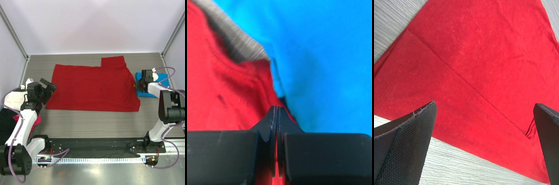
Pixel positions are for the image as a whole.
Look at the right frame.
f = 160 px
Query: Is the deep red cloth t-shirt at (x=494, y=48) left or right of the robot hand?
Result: Relative to the end effector, the deep red cloth t-shirt at (x=494, y=48) falls on the right.
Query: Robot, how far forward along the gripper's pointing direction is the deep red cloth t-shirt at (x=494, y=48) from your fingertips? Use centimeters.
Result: Along where the gripper points, the separation between its tips and the deep red cloth t-shirt at (x=494, y=48) is 18.3 centimeters.
